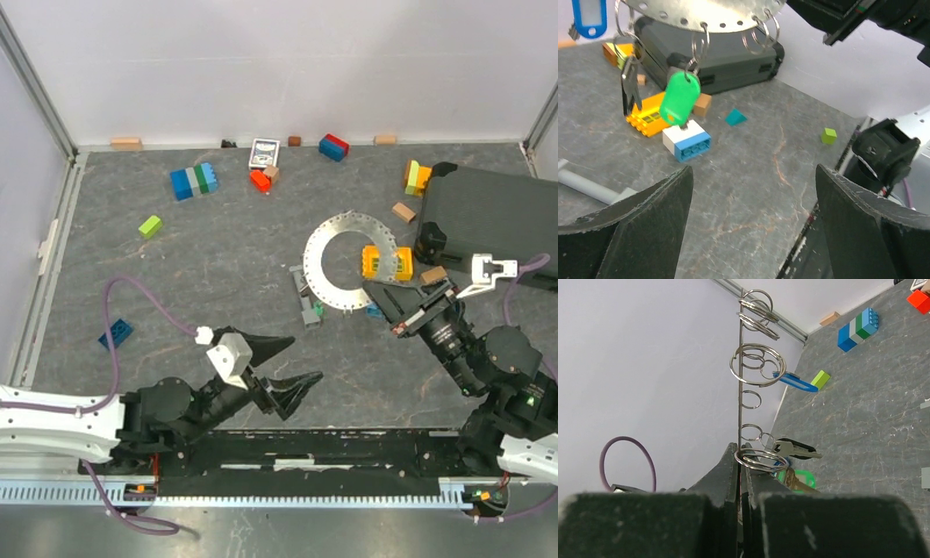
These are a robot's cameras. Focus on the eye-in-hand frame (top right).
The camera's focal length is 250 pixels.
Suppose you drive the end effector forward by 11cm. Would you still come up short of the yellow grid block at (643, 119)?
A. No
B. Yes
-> B
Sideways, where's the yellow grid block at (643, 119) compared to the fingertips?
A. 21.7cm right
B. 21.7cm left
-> B
